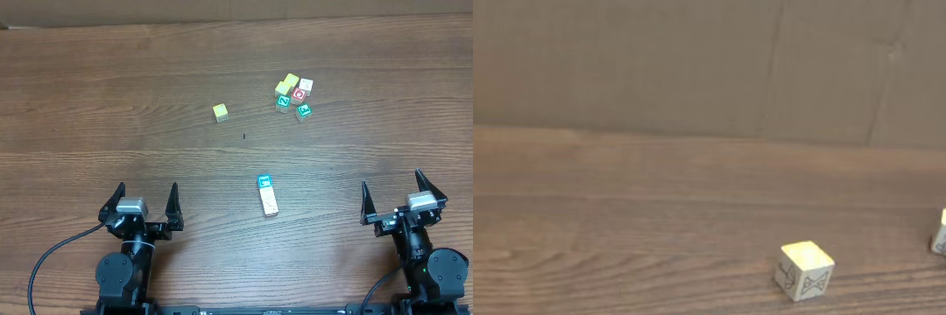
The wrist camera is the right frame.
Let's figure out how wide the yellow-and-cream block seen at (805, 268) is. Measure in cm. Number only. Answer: 4.0
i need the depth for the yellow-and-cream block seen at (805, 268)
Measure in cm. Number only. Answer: 35.7
